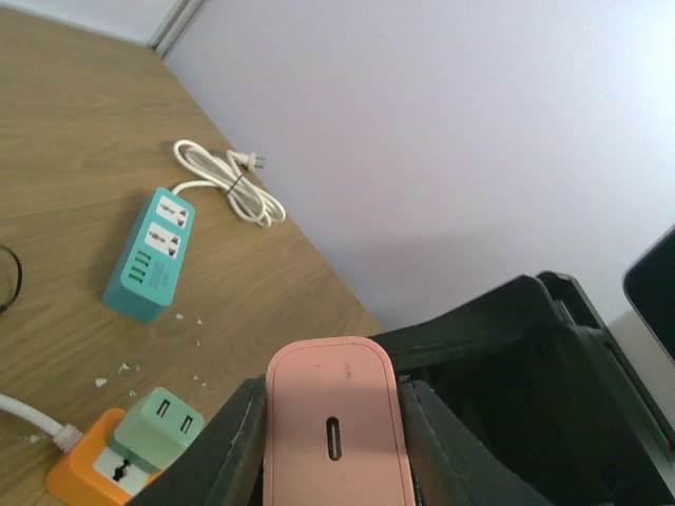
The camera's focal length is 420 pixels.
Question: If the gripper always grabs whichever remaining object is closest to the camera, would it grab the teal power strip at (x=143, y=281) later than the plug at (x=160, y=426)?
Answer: yes

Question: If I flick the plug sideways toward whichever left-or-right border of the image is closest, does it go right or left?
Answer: left

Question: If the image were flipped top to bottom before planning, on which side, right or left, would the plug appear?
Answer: left

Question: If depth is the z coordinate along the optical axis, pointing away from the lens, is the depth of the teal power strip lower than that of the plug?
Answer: no

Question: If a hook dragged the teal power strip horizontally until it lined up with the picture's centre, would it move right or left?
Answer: right

